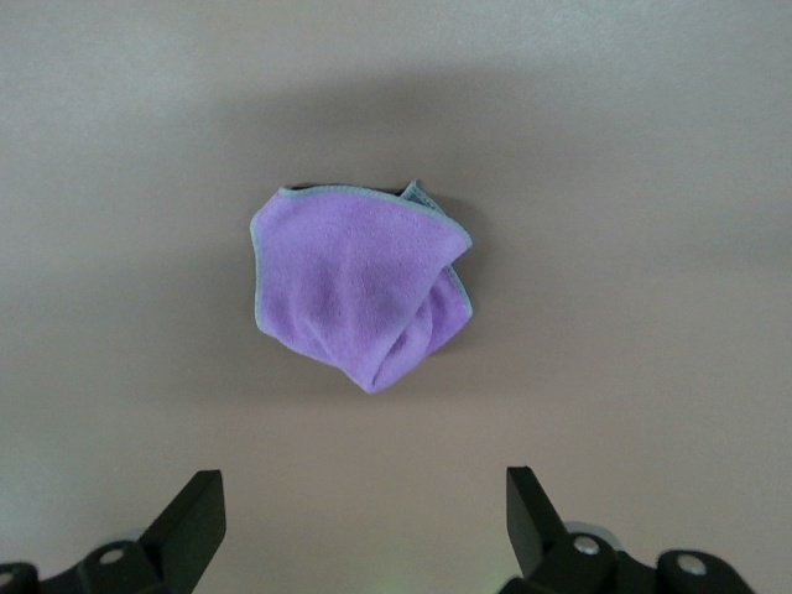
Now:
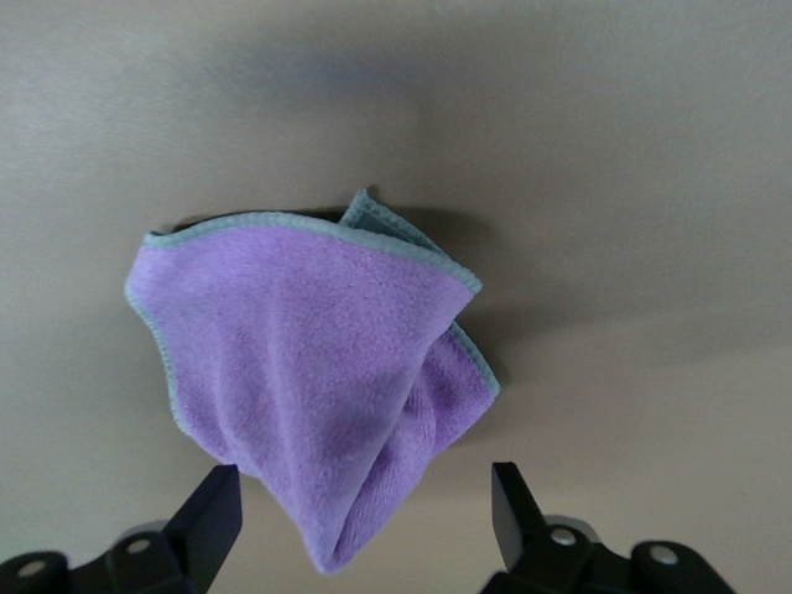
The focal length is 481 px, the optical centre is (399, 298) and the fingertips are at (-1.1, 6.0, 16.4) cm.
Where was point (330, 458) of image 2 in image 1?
[380, 323]
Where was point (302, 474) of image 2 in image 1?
[361, 331]
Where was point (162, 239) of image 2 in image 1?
[292, 192]
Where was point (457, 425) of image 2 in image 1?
[444, 333]
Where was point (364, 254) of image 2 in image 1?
[413, 214]
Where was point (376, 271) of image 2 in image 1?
[419, 224]
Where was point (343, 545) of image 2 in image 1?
[377, 379]
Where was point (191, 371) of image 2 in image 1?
[275, 284]
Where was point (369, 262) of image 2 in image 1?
[415, 219]
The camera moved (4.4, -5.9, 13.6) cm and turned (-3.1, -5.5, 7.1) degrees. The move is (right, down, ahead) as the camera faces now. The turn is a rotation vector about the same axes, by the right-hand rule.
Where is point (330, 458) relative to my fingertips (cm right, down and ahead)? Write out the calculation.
Match in image 1: (380, 323)
Lens distortion: small
With the camera's turn undone = (380, 323) rotated by (3.1, 5.5, -7.1) degrees = (428, 296)
Parallax in y = 296 - 458 = -162 px
Pixels from centre = 296 - 298 = -2 px
Depth = (focal length * move down - pixels from centre * move ahead) / parallax = (481 * (-5.9) - (-2) * 13.6) / (-162) = (-2837.9 - (-27.2)) / (-162) = -2810.7 / (-162) = 17.3 cm
Right of the camera = (x - centre x) * depth / focal length = (330 - 399) * 17.3 / 481 = -2.5 cm
Down from the camera = (y - centre y) * depth / focal length = (458 - 298) * 17.3 / 481 = 5.8 cm
Offset = (right, down, depth) - fingertips = (-2.5, 5.8, 17.3) - (-1.1, 6.0, 16.4) = (-1.4, -0.2, 0.9) cm
Is that point where the fingertips would close? maybe
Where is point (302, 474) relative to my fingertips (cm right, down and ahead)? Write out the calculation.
Match in image 1: (361, 331)
Lens distortion: small
With the camera's turn undone = (361, 331) rotated by (3.1, 5.5, -7.1) degrees = (410, 306)
Parallax in y = 306 - 474 = -168 px
Pixels from centre = 306 - 298 = 8 px
Depth = (focal length * move down - pixels from centre * move ahead) / parallax = (481 * (-5.9) - 8 * 13.6) / (-168) = (-2837.9 - 108.8) / (-168) = -2946.7 / (-168) = 17.5 cm
Right of the camera = (x - centre x) * depth / focal length = (302 - 399) * 17.5 / 481 = -3.5 cm
Down from the camera = (y - centre y) * depth / focal length = (474 - 298) * 17.5 / 481 = 6.4 cm
Offset = (right, down, depth) - fingertips = (-3.5, 6.4, 17.5) - (-1.1, 6.0, 16.4) = (-2.4, 0.4, 1.1) cm
Is that point where the fingertips would close? maybe
